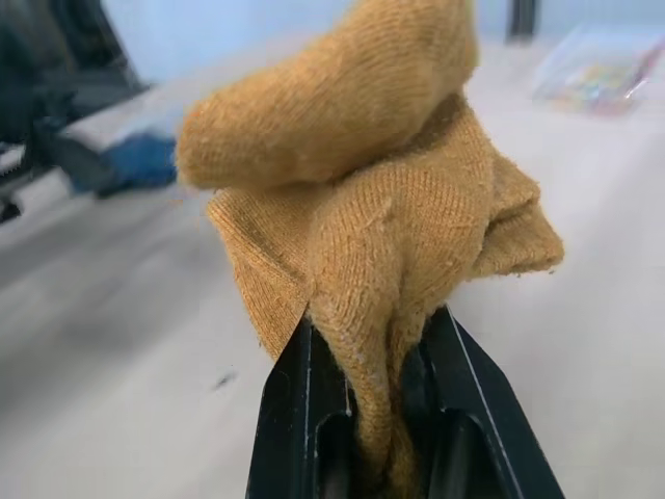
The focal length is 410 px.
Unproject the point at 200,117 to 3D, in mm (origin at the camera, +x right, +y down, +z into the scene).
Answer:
(-20, -21, 65)

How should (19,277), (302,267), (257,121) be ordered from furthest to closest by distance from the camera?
(19,277)
(302,267)
(257,121)

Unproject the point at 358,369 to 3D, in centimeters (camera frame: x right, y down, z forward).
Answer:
(0.5, 1.7, 5.9)

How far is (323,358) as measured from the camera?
0.06 metres

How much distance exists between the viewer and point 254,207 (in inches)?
3.95

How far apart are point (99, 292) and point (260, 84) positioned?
29.3cm

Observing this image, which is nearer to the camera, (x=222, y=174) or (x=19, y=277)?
(x=222, y=174)

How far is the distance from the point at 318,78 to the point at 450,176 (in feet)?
0.10

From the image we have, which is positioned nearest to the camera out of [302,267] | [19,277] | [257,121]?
[257,121]

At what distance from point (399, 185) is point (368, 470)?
0.05m

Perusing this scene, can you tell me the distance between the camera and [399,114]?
0.07 metres

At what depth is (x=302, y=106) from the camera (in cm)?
6.3

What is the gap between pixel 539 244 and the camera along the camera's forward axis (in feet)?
0.28

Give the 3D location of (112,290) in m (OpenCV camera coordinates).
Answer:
(-0.159, 0.031, 0.302)

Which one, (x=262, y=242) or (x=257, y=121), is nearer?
(x=257, y=121)

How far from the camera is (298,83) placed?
6.3cm

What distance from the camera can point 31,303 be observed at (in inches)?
12.10

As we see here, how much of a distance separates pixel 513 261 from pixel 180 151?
0.07 metres

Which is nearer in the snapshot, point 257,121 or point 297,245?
point 257,121

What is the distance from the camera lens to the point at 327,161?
7.2cm

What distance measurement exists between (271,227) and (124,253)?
0.28 metres

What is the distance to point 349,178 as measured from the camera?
78 mm

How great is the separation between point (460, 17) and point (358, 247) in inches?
1.66
